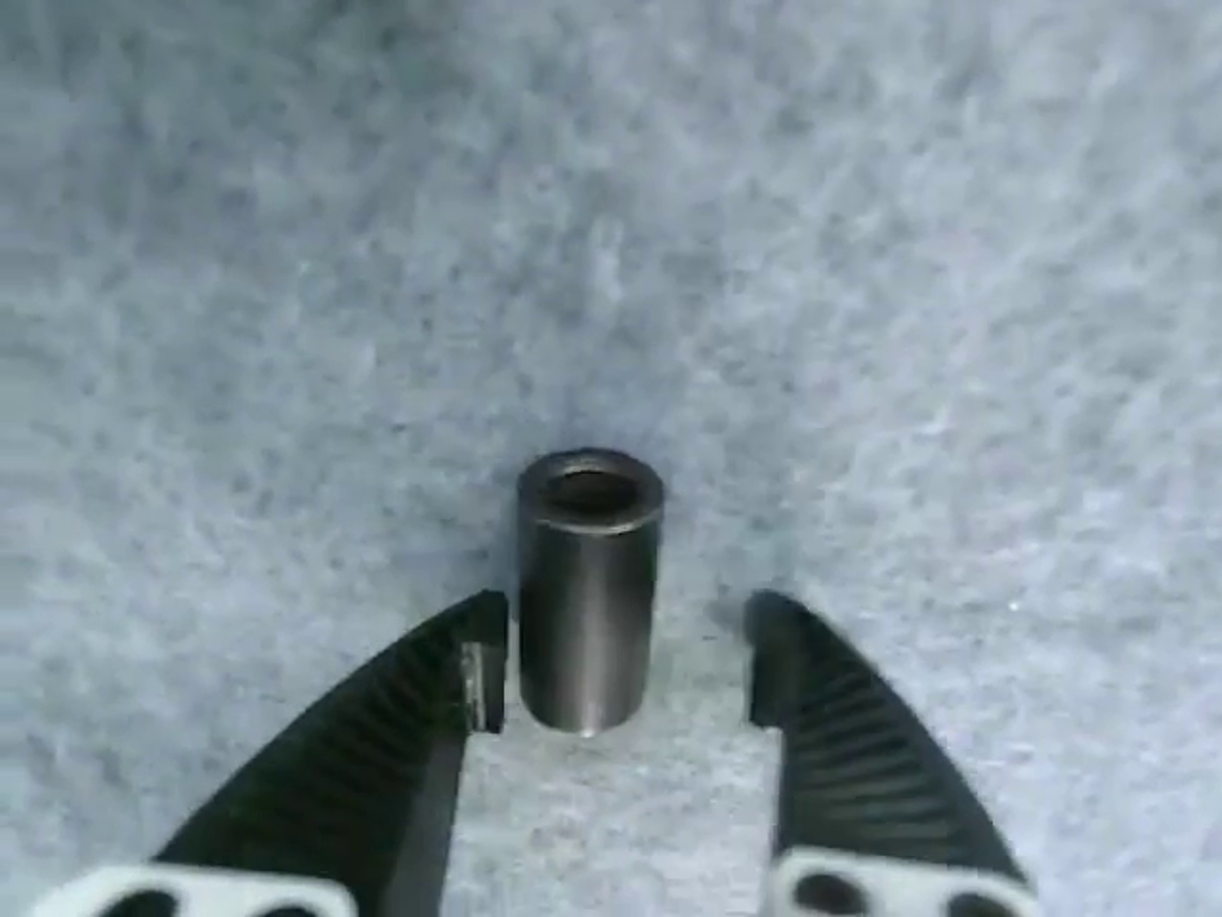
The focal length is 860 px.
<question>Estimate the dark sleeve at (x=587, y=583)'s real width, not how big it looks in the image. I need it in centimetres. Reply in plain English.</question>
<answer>Width-wise, the dark sleeve at (x=587, y=583) comes in at 1.7 centimetres.</answer>
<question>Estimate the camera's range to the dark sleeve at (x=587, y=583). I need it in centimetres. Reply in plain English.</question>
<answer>The dark sleeve at (x=587, y=583) lies at roughly 10.5 centimetres from the camera.</answer>
